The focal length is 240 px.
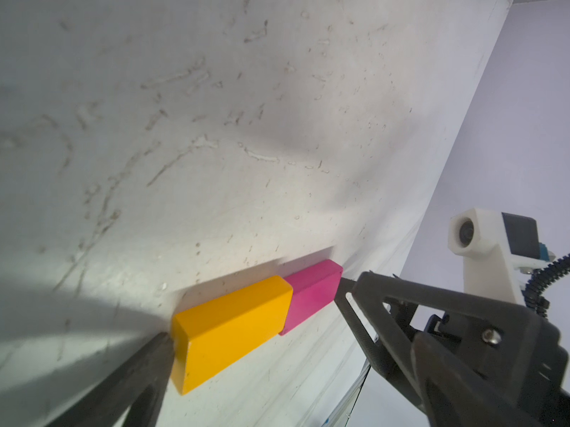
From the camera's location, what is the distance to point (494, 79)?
0.389 m

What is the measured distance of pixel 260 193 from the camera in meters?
0.110

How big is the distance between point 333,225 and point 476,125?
0.410 m

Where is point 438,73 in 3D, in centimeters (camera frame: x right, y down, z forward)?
(14.7, -12.6, 22.2)

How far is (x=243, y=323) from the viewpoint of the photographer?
4.35 inches

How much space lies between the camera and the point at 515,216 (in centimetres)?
16.7

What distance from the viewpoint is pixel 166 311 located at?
0.098 m

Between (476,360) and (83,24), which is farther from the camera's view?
(476,360)

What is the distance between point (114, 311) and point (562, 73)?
1.965 feet

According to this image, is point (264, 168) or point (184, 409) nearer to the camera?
point (264, 168)

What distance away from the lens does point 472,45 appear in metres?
0.275

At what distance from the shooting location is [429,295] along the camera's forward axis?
0.125 meters

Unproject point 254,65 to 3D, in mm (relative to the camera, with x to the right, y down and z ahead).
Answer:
(-11, -49, 86)

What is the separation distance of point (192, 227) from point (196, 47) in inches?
2.18

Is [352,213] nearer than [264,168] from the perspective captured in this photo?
No

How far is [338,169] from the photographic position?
5.99 inches

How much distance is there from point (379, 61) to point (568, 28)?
0.459 metres
